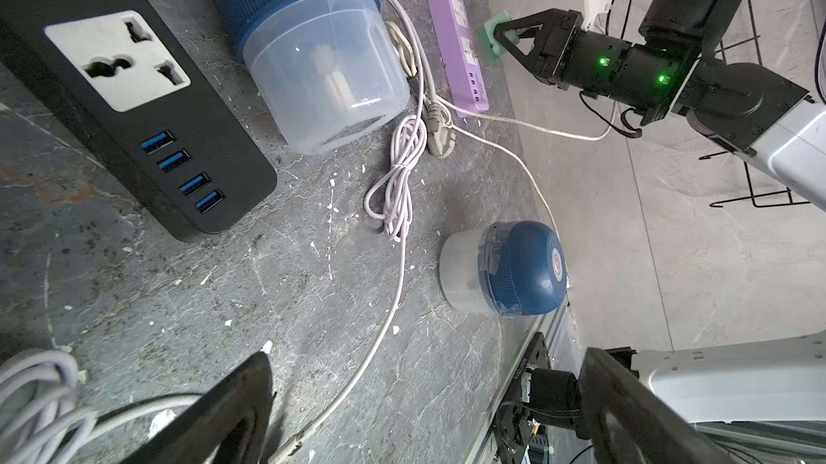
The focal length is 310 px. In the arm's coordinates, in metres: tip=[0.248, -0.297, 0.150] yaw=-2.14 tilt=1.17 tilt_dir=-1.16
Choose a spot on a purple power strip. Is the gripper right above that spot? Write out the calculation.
Purple power strip: pixel (445, 3)
Going straight down, the gripper lands at: (233, 357)
Offset right in the image: about 0.158 m
Offset up in the image: about 0.388 m
Image right, in the arm's axes = (cos(yaw), sin(yaw)) = (cos(-2.14), sin(-2.14)) = (-0.539, -0.842)
Image up, in the arm's axes = (-sin(yaw), cos(yaw)) = (0.842, -0.539)
Move = offset right * image right + offset up * image up = 0.158 * (-0.539, -0.842) + 0.388 * (0.842, -0.539) = (0.242, -0.342) m
Target = tip + move = (0.248, -0.297) + (0.242, -0.342) = (0.490, -0.639) m
Length of the move = sqrt(0.242^2 + (-0.342)^2) = 0.419 m
Lined up (within 0.02 m)? 0.419 >= 0.02, so no
